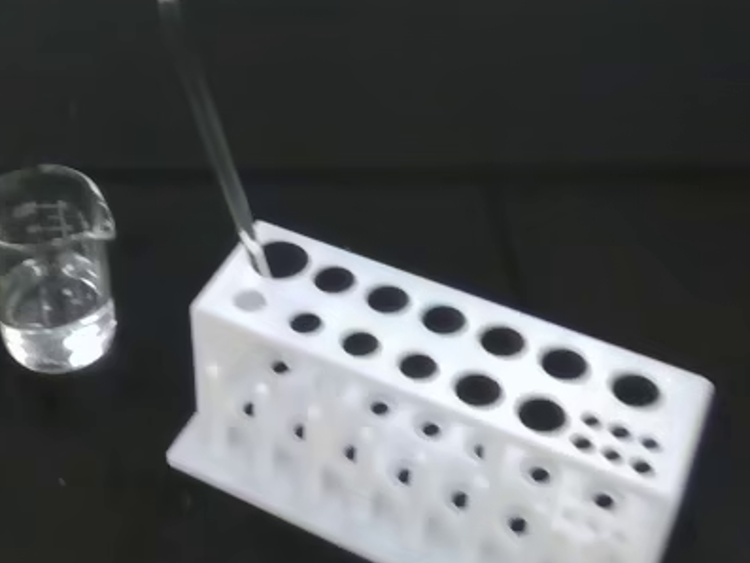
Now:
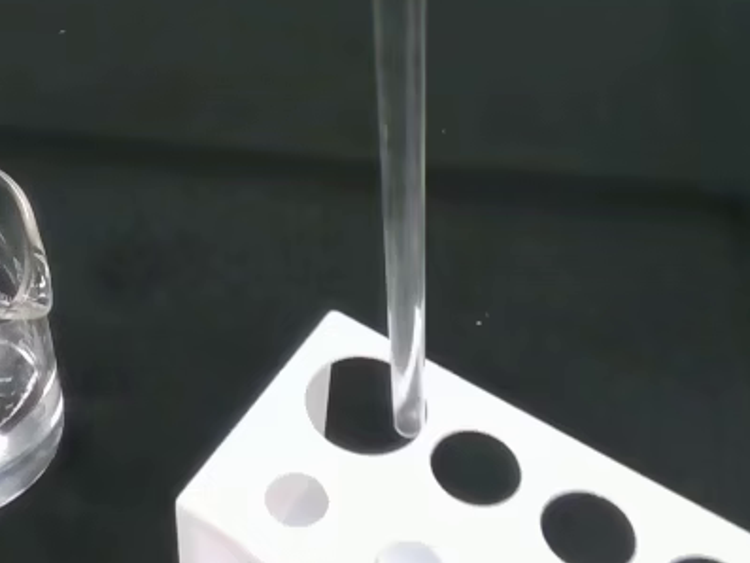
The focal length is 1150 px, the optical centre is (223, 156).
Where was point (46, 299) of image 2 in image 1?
[110, 228]
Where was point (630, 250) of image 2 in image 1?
[433, 202]
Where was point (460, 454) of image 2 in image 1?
[327, 277]
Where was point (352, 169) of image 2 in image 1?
[266, 173]
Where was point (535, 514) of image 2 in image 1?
[363, 295]
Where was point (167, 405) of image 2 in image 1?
[171, 308]
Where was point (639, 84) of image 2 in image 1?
[438, 109]
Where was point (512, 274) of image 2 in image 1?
[366, 222]
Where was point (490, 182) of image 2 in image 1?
[350, 173]
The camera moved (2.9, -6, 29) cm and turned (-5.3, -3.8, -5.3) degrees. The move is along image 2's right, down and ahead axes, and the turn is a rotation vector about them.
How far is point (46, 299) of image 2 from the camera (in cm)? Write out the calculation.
Match in image 1: (110, 228)
Lens distortion: small
Corrected for the turn = (110, 228) rotated by (5.3, 3.8, 5.3) degrees = (185, 114)
Shift in y = 114 - 299 = -185 px
Pixels from centre = 114 - 156 = -42 px
Depth = (focal length * move down - pixels from centre * move ahead) / shift = (1150 * (-6) - (-42) * 29) / (-185) = (-6900 - (-1218)) / (-185) = -5682 / (-185) = 30.7 cm
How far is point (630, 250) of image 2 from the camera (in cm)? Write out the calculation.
Match in image 1: (433, 202)
Lens distortion: small
Corrected for the turn = (433, 202) rotated by (5.3, 3.8, 5.3) degrees = (512, 119)
Shift in y = 119 - 250 = -131 px
Pixels from centre = 119 - 156 = -37 px
Depth = (focal length * move down - pixels from centre * move ahead) / shift = (1150 * (-6) - (-37) * 29) / (-131) = (-6900 - (-1073)) / (-131) = -5827 / (-131) = 44.5 cm
